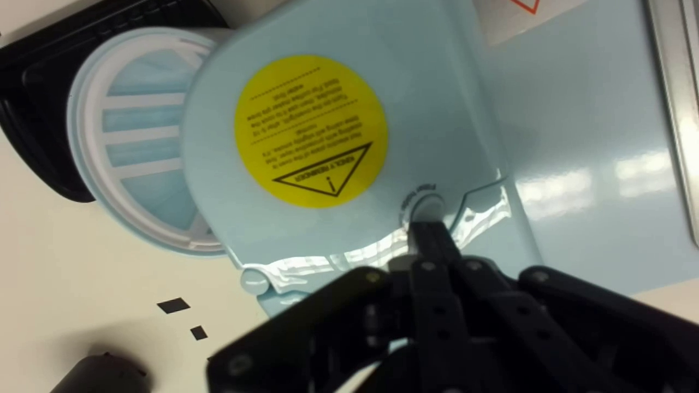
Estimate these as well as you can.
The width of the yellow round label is 2.6 inches.
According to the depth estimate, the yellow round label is 6.5 inches from the camera.
